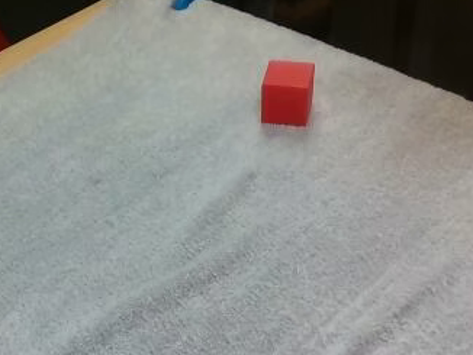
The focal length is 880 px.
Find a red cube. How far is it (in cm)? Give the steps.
Location: (289, 78)
Edge pixels: (284, 123), (289, 61)
Span in pixels = sqrt((289 - 284)^2 + (123 - 61)^2) = 62 px
Actual span ≈ 4.6 cm
Depth = focal length * actual span / span in pixels = 880 * 4.6 / 62 = 65.3 cm
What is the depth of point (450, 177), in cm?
61.2
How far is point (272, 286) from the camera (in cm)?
55.1
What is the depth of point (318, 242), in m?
0.57
